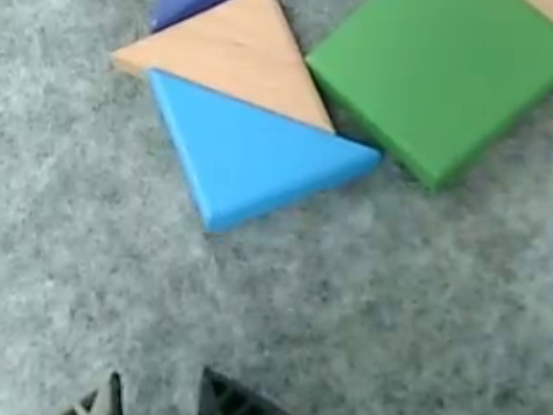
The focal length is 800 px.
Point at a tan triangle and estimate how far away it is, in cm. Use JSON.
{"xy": [234, 48], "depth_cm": 15.6}
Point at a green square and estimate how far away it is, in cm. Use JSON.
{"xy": [443, 57], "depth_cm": 14.5}
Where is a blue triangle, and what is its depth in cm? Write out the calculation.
Position in the image: (250, 160)
Edge pixels: (222, 230), (266, 110)
Size in the image = √((266 − 222)² + (230 − 110)²) = 128 px
True size ≈ 2.4 cm
Distance from the camera = focal length × true size ÷ size in the image = 800 × 2.4 ÷ 128 = 15.0 cm
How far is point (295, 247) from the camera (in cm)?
15.2
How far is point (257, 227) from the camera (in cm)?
15.4
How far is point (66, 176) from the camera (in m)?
0.162
